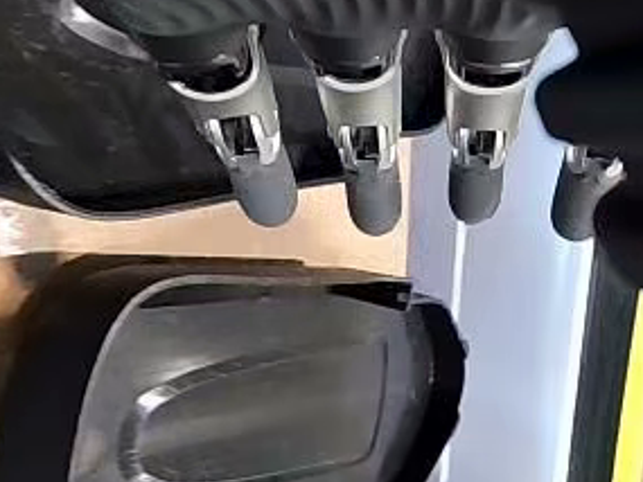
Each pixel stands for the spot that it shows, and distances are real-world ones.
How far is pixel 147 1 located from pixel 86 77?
0.171m

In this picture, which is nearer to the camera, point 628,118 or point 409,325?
point 628,118

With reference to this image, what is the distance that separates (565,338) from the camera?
46.4 centimetres

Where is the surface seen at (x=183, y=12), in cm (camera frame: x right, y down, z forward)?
(-1.7, -2.9, 10.3)

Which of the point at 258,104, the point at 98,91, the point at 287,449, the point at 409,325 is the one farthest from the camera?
the point at 409,325

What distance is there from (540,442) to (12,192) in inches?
15.04

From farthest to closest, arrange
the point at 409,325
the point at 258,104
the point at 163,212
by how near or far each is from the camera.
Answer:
the point at 409,325, the point at 163,212, the point at 258,104

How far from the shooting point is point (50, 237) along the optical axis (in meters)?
0.259

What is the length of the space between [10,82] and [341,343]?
20.4 cm

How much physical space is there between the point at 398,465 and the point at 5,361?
259mm

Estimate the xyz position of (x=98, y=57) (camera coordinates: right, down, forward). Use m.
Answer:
(-0.074, -0.060, 0.265)

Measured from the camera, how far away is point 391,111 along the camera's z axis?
0.159m

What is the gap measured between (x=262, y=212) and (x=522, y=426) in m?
0.363

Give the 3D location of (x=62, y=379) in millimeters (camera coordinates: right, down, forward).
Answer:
(-78, 43, 222)

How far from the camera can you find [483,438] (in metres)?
0.489

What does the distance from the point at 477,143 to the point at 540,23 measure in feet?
0.152

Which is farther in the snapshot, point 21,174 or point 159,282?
point 159,282

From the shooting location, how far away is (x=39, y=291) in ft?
0.839

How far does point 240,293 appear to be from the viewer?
1.033 ft

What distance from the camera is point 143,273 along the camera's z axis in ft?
0.820

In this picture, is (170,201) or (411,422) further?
(411,422)

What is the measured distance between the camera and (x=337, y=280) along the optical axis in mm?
337

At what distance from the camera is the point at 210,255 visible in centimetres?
31.7
